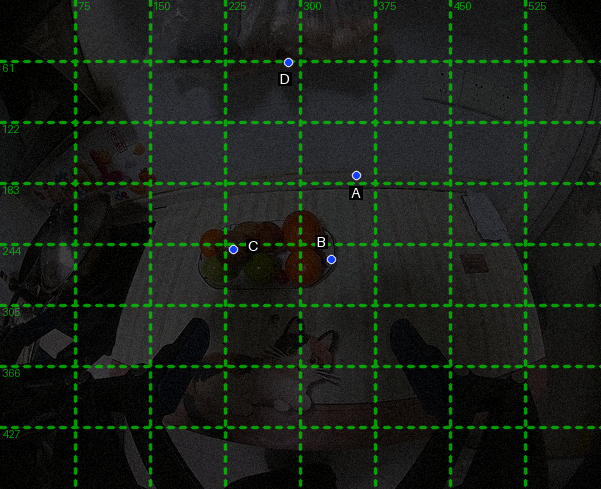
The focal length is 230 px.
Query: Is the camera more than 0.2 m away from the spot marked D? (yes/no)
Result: yes
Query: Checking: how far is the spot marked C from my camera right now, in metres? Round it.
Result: 0.37
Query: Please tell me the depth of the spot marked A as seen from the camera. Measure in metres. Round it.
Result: 0.52
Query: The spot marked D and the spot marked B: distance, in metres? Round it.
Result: 0.38
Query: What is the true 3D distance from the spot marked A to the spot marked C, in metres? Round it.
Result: 0.34
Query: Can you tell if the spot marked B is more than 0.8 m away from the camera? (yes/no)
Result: no
